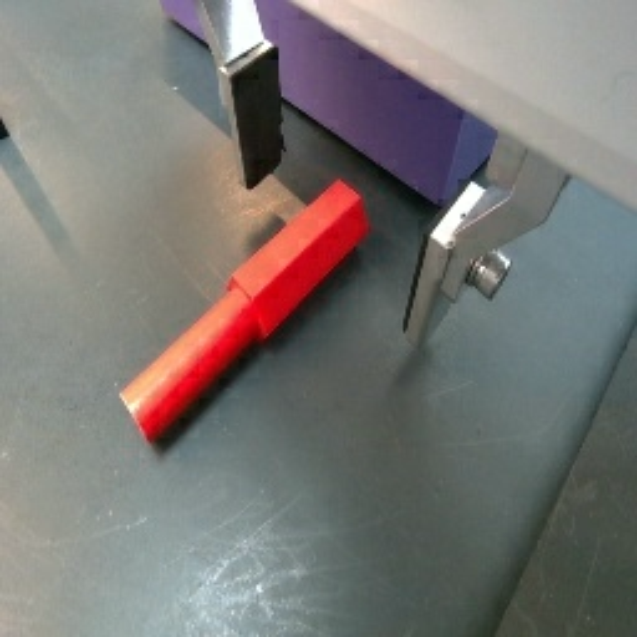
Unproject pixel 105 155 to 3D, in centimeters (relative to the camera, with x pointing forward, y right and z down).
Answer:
(19.9, -10.6, -6.3)

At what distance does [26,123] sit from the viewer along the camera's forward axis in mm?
214

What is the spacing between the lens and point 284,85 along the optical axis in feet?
0.684

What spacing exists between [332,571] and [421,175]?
0.124 metres

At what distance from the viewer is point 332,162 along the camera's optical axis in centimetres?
19.4

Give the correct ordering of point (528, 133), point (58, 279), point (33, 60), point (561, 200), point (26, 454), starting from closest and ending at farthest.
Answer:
point (528, 133) → point (26, 454) → point (58, 279) → point (561, 200) → point (33, 60)

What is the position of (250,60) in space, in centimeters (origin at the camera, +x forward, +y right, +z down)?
(14.4, -2.3, -7.2)

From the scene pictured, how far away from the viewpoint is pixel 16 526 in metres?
0.114

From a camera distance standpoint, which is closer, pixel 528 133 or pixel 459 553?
pixel 528 133

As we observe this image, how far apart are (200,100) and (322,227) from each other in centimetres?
12.5

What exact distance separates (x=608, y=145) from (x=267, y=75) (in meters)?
0.123

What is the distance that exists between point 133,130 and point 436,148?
15.9 centimetres

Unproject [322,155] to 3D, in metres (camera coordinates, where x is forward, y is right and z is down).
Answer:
(0.197, 0.005, -0.062)

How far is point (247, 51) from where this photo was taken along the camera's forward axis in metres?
0.144

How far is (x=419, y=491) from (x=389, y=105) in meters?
0.118

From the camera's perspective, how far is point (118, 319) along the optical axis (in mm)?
149

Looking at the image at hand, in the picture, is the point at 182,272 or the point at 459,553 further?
the point at 182,272

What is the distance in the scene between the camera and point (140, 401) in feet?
0.377

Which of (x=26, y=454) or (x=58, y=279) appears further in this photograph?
(x=58, y=279)

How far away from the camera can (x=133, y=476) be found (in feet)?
0.395

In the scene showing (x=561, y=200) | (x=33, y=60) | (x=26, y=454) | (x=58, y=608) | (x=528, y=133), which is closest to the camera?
(x=528, y=133)

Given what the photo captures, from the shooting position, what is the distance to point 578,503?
0.103m
